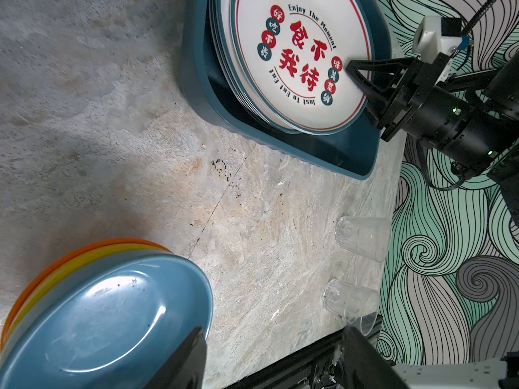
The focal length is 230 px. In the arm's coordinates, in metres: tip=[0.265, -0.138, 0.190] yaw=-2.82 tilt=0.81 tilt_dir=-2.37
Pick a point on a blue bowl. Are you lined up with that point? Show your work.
Blue bowl: pixel (87, 348)
Spot straight below the gripper: (179, 269)
Error right in the image ≈ -0.053 m
Error up in the image ≈ -0.046 m
Image right, in the arm's axes = (cos(yaw), sin(yaw)) = (cos(-2.82), sin(-2.82)) = (-0.949, -0.316)
Image up, in the arm's axes = (-sin(yaw), cos(yaw)) = (0.316, -0.949)
Move = error right × image right + error up × image up = -0.053 × (-0.949, -0.316) + (-0.046) × (0.316, -0.949) = (0.036, 0.060) m
Goal = tip + move = (0.265, -0.138) + (0.036, 0.060) = (0.301, -0.078) m
Distance to move = √(0.036² + 0.060²) = 0.070 m
Lined up (within 0.02 m)? 0.070 ≥ 0.02, so no
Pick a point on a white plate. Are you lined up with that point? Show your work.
White plate: pixel (296, 42)
Spot straight below the gripper: (179, 269)
Error right in the image ≈ 0.167 m
Error up in the image ≈ 0.209 m
Image right, in the arm's axes = (cos(yaw), sin(yaw)) = (cos(-2.82), sin(-2.82)) = (-0.949, -0.316)
Image up, in the arm's axes = (-sin(yaw), cos(yaw)) = (0.316, -0.949)
Move = error right × image right + error up × image up = 0.167 × (-0.949, -0.316) + 0.209 × (0.316, -0.949) = (-0.092, -0.251) m
Goal = tip + move = (0.265, -0.138) + (-0.092, -0.251) = (0.173, -0.389) m
Distance to move = √((-0.092)² + (-0.251)²) = 0.267 m
Lined up (within 0.02 m)? 0.267 ≥ 0.02, so no
